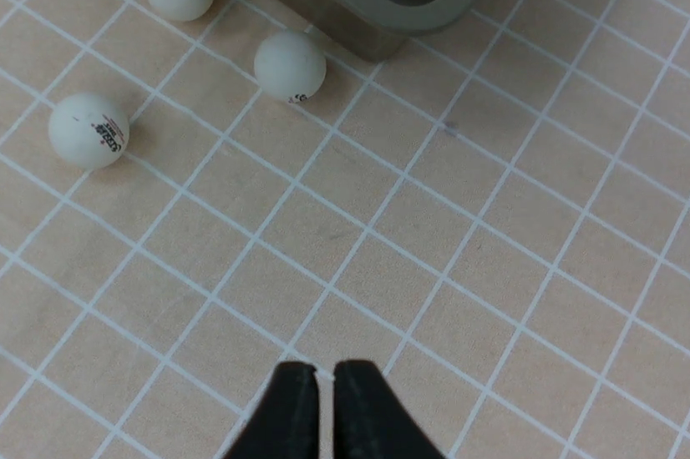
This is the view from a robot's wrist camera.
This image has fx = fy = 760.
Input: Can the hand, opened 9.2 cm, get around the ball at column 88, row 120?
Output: yes
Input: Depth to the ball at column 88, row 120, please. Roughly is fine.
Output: ~38 cm
